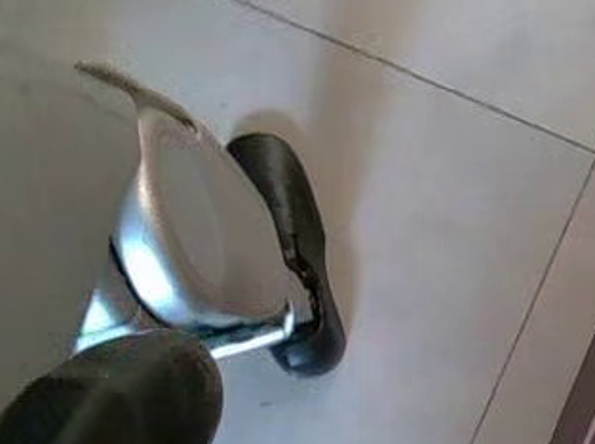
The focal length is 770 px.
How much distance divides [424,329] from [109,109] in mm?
422

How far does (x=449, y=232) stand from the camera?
0.589 meters

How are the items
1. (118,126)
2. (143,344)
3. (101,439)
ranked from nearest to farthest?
(101,439) → (143,344) → (118,126)

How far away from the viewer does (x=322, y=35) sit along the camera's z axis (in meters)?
0.592

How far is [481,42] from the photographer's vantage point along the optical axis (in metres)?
0.577

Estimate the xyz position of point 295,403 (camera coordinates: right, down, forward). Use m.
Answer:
(-0.001, 0.147, 0.621)

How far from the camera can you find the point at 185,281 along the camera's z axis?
9.92 inches

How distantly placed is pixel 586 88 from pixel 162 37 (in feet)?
1.050

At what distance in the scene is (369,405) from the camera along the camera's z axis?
610mm

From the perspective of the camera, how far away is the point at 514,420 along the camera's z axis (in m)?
0.590

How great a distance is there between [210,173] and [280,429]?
1.236 feet

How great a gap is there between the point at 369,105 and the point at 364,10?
69 mm

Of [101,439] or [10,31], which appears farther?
[10,31]

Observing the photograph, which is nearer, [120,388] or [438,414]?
[120,388]

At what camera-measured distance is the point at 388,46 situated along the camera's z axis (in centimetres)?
58.6

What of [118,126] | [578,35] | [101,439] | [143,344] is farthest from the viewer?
[578,35]

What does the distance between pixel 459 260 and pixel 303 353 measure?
0.458ft

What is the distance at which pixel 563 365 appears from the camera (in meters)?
0.581

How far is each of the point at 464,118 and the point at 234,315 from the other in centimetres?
33.9

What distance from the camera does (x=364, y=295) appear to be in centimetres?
60.4

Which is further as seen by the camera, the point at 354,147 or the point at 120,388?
the point at 354,147

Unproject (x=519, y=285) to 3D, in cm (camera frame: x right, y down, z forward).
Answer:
(17.3, 4.9, 58.3)

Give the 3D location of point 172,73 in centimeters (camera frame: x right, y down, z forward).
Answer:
(-9.1, -11.0, 61.2)
